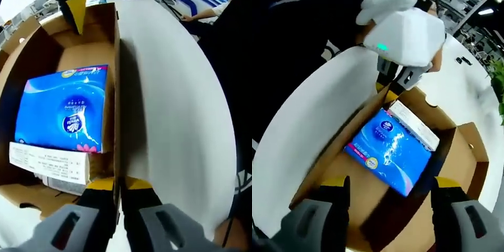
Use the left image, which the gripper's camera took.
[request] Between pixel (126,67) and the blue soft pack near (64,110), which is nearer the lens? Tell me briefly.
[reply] It looks like the blue soft pack near (64,110) is nearer.
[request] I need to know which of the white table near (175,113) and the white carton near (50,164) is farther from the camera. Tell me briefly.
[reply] the white table
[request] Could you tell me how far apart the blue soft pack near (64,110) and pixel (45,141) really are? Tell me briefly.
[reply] Estimated: 3.8 centimeters.
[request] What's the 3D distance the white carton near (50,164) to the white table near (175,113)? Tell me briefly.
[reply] I get 17.1 centimeters.
